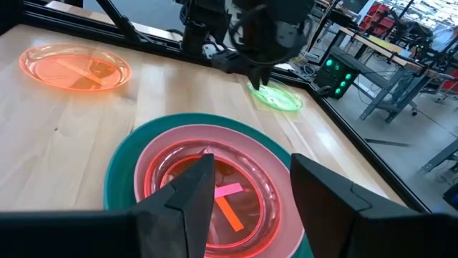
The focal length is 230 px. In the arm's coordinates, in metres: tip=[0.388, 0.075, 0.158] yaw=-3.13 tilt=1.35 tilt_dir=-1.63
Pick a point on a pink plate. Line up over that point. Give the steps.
Pink plate: at (275, 168)
Spot straight below the gripper: below the picture
Offset right in the picture ≈ 0.093 m
Offset up in the picture ≈ 0.150 m
Picture right, in the arm's axes = (cos(yaw), sin(yaw)) = (cos(-3.13), sin(-3.13)) = (-1.000, -0.012)
Picture up, in the arm's axes = (-sin(yaw), cos(yaw)) = (0.012, -1.000)
Move = offset right × picture right + offset up × picture up = 0.093 × (-1.000, -0.012) + 0.150 × (0.012, -1.000) = (-0.091, -0.151) m
Target = tip + move = (0.388, 0.075) + (-0.091, -0.151) = (0.297, -0.076) m
Distance to move = √((-0.091)² + (-0.151)²) = 0.176 m
Lined up before moving (within 0.02 m)? 0.176 ≥ 0.02, so no
